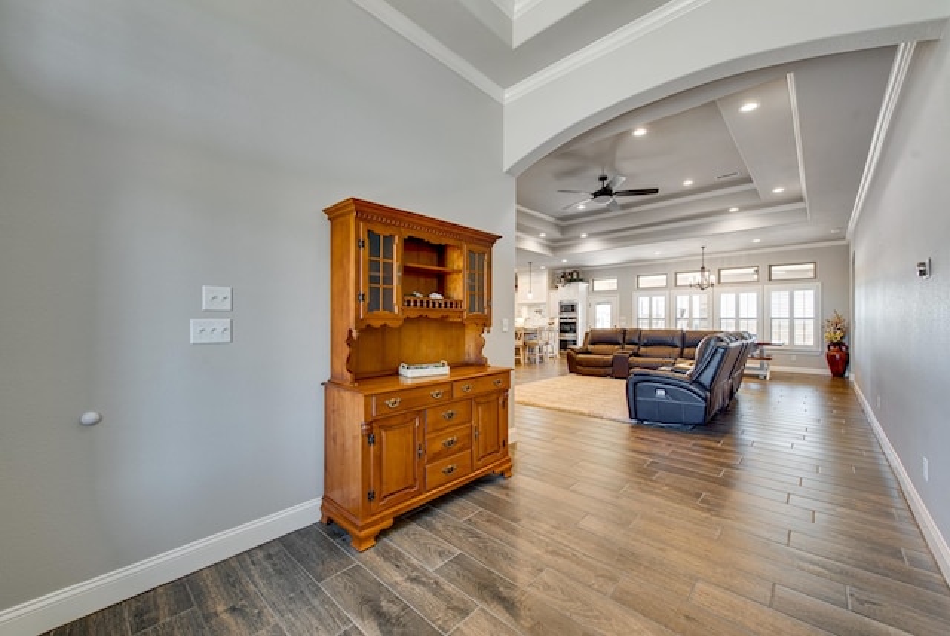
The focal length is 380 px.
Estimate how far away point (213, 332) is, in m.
2.01
